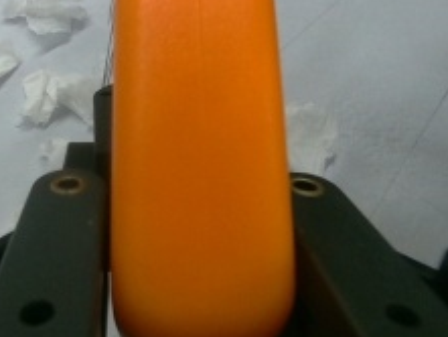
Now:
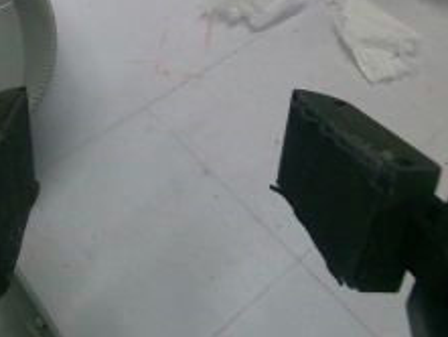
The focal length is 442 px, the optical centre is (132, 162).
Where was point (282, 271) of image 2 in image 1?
out of view
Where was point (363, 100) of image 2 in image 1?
out of view
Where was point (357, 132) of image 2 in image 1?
on the gripper
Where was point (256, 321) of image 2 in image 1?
out of view
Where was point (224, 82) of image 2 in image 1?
out of view
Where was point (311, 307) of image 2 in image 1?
out of view
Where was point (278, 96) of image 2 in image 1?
out of view
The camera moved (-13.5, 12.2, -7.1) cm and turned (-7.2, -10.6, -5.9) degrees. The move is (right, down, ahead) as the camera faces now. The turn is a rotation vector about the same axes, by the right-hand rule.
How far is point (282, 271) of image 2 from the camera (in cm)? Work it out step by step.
In image 1: out of view, so can't triangulate
Depth ≈ 16.3 cm
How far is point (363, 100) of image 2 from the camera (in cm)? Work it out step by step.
In image 1: out of view, so can't triangulate
Depth ≈ 20.5 cm
